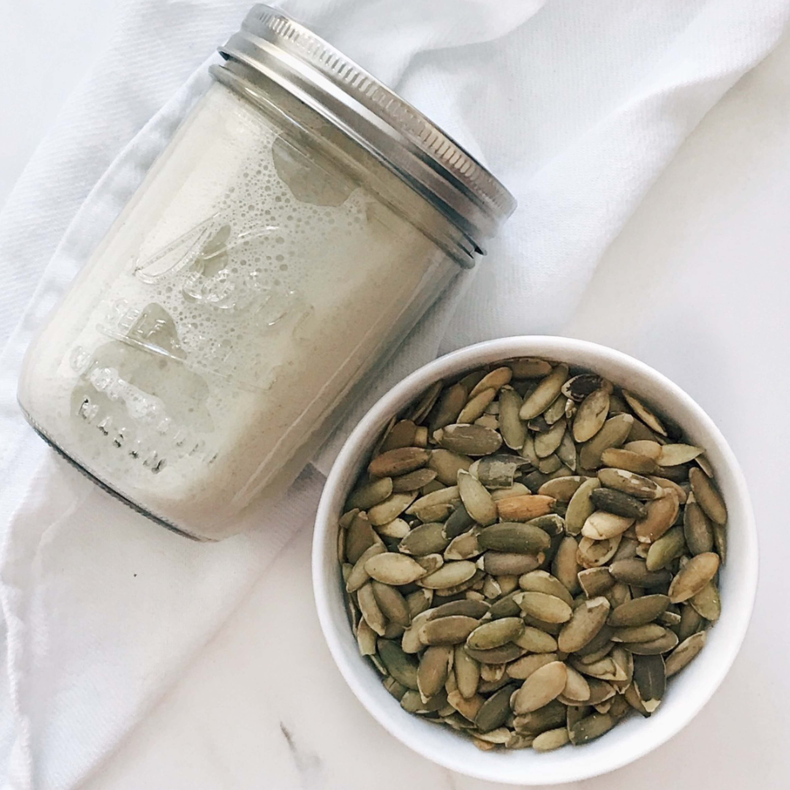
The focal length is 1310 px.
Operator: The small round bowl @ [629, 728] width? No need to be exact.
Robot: About 5 inches.
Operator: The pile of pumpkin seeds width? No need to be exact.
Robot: About 4 inches.
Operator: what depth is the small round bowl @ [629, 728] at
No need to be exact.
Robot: 14 inches.
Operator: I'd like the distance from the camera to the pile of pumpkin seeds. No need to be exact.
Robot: 14 inches, roughly.
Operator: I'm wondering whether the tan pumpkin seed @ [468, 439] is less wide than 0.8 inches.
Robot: Yes
